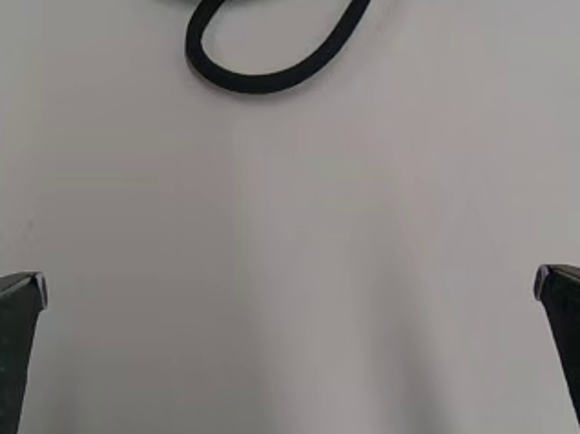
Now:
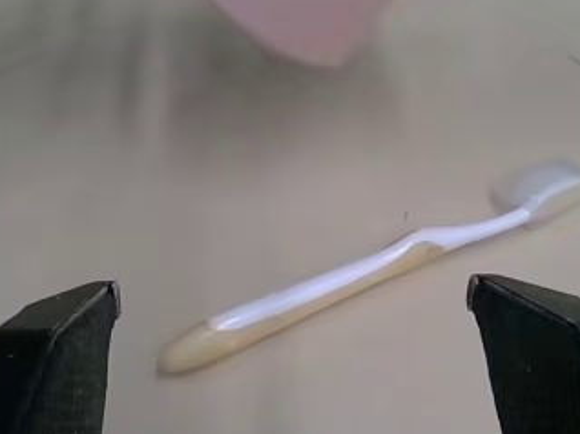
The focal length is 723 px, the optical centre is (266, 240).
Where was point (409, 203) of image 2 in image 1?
out of view
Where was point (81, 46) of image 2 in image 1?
out of view
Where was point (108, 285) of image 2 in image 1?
on the gripper
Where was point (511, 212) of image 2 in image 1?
out of view
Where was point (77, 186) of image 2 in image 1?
out of view
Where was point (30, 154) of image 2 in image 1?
out of view
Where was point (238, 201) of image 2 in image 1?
out of view
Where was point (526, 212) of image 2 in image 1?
out of view
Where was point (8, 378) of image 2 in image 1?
on the gripper
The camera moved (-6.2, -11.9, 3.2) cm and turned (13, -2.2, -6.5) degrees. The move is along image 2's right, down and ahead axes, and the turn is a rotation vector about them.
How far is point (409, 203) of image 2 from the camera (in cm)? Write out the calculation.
In image 1: out of view, so can't triangulate
Estimated depth ≈ 29.2 cm
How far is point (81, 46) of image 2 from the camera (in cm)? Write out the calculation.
In image 1: out of view, so can't triangulate
Estimated depth ≈ 36.6 cm
